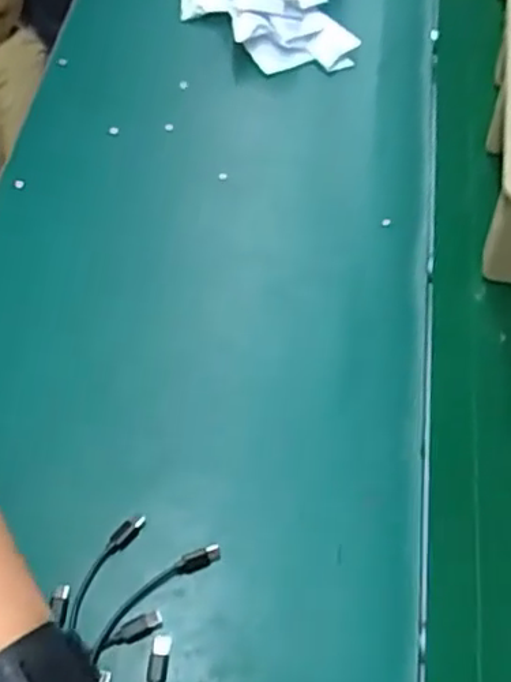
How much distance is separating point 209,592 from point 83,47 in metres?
0.504

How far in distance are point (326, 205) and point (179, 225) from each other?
12.4cm

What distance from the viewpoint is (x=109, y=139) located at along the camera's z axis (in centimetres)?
67.3

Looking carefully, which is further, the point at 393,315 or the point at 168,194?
the point at 168,194

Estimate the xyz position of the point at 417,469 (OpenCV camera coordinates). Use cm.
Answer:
(11.0, 8.7, 52.7)

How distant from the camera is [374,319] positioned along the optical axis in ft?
1.918

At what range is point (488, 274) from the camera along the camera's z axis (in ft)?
1.987

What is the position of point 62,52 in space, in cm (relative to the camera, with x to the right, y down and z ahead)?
(-17.6, -26.3, 72.3)

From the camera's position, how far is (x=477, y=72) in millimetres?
788

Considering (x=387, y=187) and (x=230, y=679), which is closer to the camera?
(x=230, y=679)

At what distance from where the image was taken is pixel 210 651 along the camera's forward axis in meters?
0.460

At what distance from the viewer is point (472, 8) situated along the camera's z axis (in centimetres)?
87.6

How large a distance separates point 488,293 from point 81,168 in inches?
13.80

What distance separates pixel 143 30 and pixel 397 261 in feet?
1.131

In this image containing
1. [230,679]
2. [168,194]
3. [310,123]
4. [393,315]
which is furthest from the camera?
[310,123]

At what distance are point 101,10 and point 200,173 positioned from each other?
233 mm

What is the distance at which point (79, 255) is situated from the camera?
0.619 metres

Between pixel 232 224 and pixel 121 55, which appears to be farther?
pixel 121 55

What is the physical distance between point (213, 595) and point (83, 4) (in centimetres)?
57.6

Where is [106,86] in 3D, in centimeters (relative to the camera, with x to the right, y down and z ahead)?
(-13.1, -22.6, 70.2)

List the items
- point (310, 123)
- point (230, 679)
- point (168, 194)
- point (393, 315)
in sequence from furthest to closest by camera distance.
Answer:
1. point (310, 123)
2. point (168, 194)
3. point (393, 315)
4. point (230, 679)

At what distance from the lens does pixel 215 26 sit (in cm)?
75.7

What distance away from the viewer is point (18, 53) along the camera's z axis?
1.600 metres
